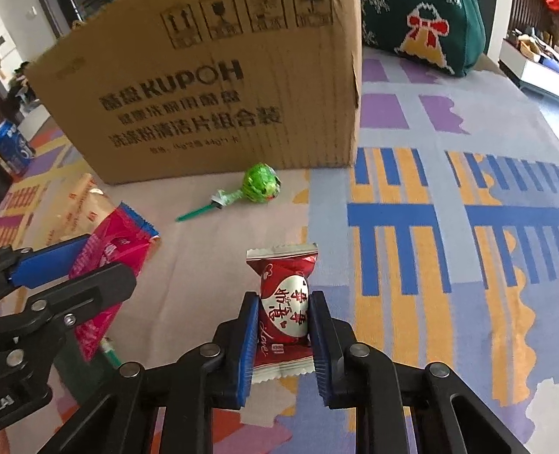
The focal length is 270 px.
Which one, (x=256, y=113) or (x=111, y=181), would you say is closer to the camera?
(x=256, y=113)

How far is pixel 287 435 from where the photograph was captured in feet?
0.351

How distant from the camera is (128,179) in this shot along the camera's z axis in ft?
0.706

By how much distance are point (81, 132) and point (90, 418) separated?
0.203m

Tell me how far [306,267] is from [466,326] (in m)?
0.101

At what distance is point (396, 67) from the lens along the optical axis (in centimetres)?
26.3

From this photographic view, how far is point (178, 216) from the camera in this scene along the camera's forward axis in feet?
0.627

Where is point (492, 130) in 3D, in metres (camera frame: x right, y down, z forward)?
(0.209, -0.095, 0.190)

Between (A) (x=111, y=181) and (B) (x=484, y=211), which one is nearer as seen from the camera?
(B) (x=484, y=211)

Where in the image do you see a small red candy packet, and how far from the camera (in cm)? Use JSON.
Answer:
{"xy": [283, 310], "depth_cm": 10.6}

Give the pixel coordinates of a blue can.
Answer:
[11, 147]

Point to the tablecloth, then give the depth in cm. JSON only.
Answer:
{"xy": [475, 232], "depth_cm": 14.5}

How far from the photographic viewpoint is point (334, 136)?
0.160 m

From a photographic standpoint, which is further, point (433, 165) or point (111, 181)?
point (111, 181)

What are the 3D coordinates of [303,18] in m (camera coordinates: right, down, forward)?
(0.010, -0.095, 0.095)

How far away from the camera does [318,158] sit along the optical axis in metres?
0.180

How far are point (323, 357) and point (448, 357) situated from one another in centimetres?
9.0

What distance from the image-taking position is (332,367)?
71 millimetres

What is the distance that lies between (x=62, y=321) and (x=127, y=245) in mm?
47

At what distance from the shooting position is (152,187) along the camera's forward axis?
0.699 ft

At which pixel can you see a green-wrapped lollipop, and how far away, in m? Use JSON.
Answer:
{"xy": [259, 184], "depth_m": 0.166}
